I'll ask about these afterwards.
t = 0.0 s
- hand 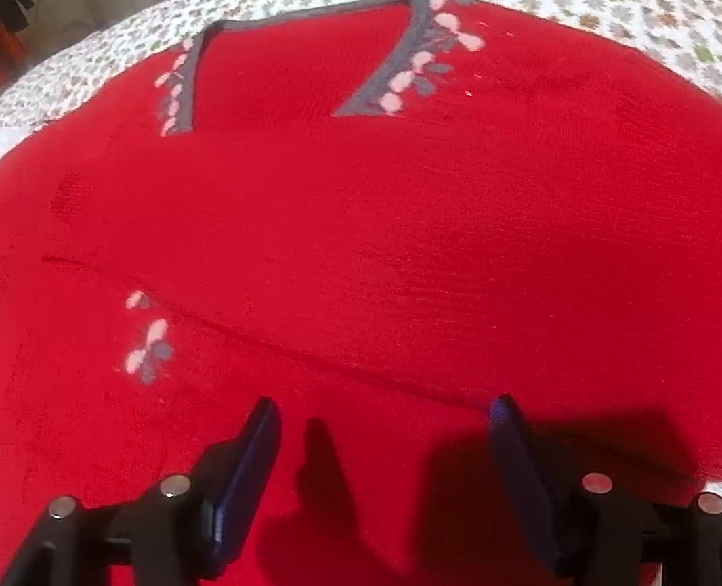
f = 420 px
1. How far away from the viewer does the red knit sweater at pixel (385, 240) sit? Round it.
Approximately 15 centimeters
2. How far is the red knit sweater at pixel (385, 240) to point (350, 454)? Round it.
Approximately 8 centimeters
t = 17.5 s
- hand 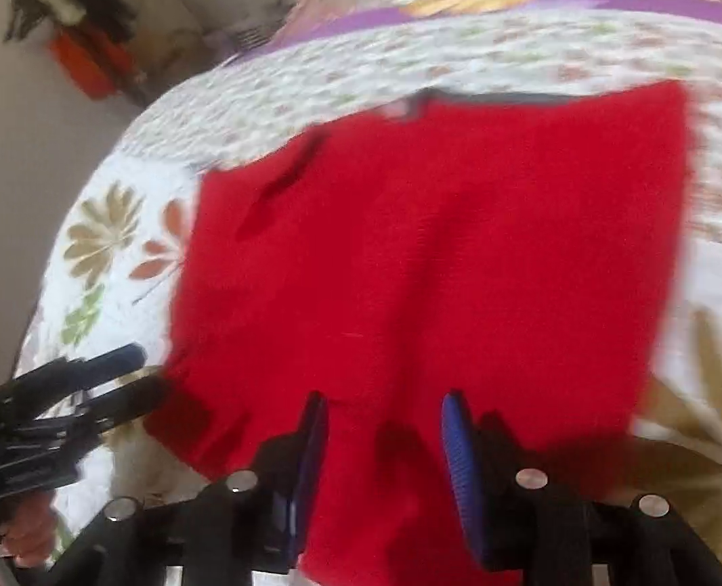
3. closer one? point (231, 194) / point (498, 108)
Point (498, 108)
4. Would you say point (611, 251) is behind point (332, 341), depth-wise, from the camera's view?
No
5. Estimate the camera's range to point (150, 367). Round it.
Approximately 30 centimeters
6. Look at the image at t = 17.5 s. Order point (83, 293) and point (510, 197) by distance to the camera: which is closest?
Point (510, 197)
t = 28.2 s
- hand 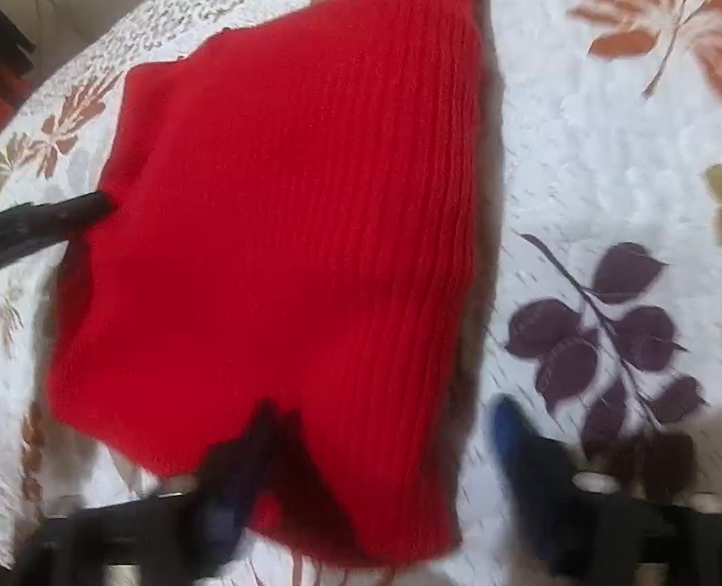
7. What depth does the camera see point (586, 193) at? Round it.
Approximately 12 centimeters
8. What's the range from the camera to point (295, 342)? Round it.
Approximately 12 centimeters
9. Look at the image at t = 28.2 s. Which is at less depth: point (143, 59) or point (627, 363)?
Point (627, 363)
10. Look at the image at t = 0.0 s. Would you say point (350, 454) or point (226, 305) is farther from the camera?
Point (226, 305)
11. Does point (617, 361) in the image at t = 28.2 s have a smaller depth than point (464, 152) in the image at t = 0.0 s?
Yes
